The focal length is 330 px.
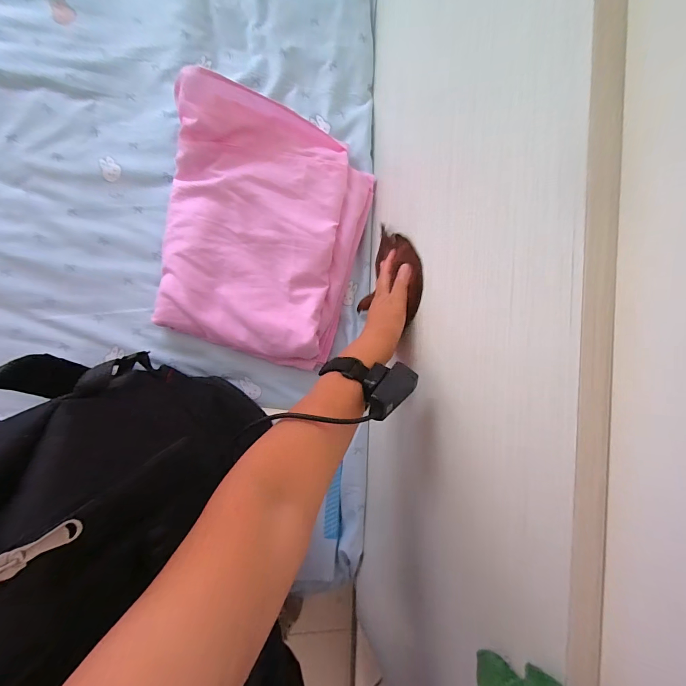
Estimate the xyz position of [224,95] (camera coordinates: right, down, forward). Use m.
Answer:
(-0.175, -0.366, 0.494)

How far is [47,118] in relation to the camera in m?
0.562

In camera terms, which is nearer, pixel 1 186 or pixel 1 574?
pixel 1 574

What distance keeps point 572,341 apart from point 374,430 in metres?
0.374

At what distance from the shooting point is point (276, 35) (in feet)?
1.955

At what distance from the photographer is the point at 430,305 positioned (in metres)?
0.407

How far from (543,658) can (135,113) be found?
0.880 meters

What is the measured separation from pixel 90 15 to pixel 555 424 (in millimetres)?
916

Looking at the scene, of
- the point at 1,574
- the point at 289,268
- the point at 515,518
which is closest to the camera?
the point at 1,574

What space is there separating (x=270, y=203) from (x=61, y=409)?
39.6cm

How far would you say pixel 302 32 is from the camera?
59.7 cm

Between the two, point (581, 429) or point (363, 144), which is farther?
point (363, 144)

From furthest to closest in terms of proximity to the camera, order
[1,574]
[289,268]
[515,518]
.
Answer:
[289,268], [515,518], [1,574]

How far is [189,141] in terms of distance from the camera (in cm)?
50.2

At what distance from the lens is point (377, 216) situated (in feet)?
1.862

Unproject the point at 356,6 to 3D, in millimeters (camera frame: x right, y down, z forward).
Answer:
(24, -605, 601)

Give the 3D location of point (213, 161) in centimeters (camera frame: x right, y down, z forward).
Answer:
(-20.5, -28.8, 53.0)

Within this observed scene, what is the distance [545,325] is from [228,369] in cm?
50.5

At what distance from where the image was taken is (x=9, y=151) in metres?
0.556

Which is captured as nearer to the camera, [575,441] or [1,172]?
[575,441]

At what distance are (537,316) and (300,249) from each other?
37.9cm

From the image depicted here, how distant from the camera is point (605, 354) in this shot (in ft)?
0.775

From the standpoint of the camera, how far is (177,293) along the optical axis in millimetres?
543
